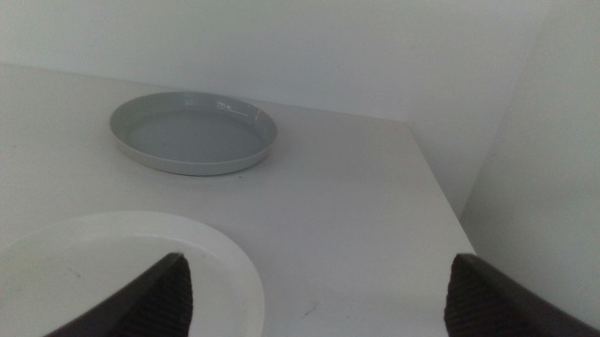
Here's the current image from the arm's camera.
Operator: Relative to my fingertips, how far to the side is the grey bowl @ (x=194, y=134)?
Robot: Left: 13.6 cm
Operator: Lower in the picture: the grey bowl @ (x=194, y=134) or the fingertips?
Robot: The fingertips
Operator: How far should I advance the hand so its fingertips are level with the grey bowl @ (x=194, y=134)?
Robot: 39.4 cm
